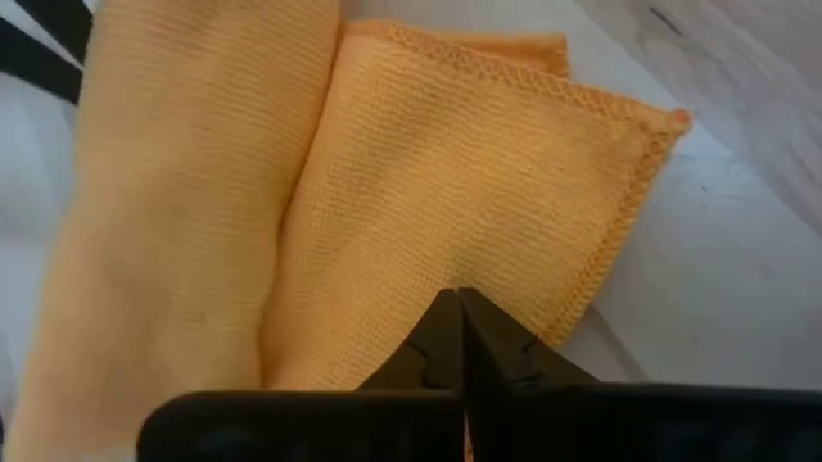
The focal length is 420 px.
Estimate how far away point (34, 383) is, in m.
0.113
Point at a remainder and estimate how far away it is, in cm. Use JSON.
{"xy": [437, 193], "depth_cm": 11.1}
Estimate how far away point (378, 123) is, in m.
0.115
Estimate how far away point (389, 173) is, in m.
0.117
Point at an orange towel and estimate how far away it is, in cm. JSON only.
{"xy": [448, 257], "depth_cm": 10.9}
